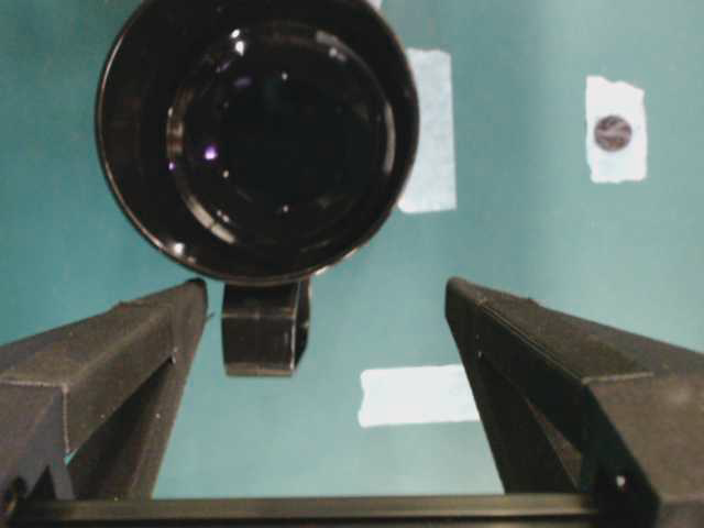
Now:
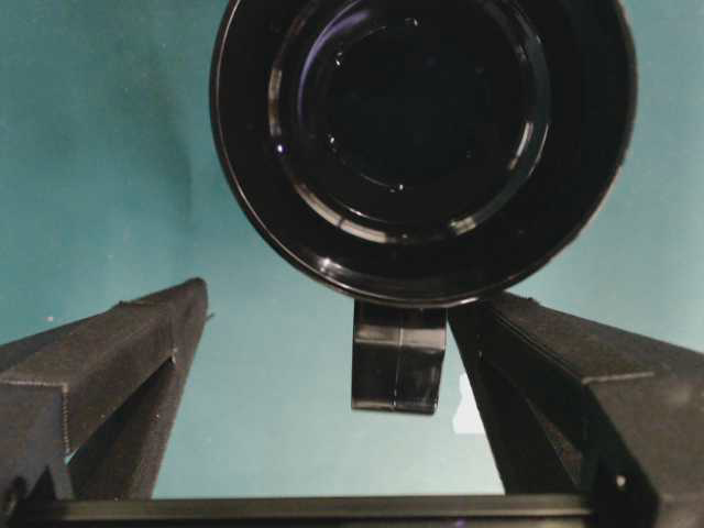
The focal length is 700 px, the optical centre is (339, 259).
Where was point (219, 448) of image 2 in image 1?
hidden
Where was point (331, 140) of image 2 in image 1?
[226, 174]
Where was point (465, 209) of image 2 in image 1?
[336, 220]
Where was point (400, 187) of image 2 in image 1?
[285, 209]
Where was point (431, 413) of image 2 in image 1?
[289, 372]
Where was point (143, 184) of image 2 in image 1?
[80, 224]
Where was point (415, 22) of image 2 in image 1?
[283, 75]
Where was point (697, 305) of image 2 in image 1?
[559, 297]
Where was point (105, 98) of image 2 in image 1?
[46, 155]
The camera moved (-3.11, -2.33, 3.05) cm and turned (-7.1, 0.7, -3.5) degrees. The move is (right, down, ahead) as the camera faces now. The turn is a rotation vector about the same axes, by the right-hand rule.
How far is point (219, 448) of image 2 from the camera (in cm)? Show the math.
Same point in image 1: hidden, so can't triangulate
Depth ≈ 20.2 cm
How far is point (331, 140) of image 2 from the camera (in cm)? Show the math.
Same point in image 1: (226, 174)
Lens distortion: small
Without the rotation = (226, 174) rotated by (7.1, -0.7, 3.5) degrees = (223, 77)
Parallax in x = 223 − 331 = -108 px
Pixels from centre = 223 − 339 = -116 px
Depth = (focal length × move right − pixels from centre × move ahead) / parallax = (700 × (-3.11) − (-116) × 3.05) / (-108) = (-2177 − (-353.8)) / (-108) = -1823.2 / (-108) = 16.9 cm
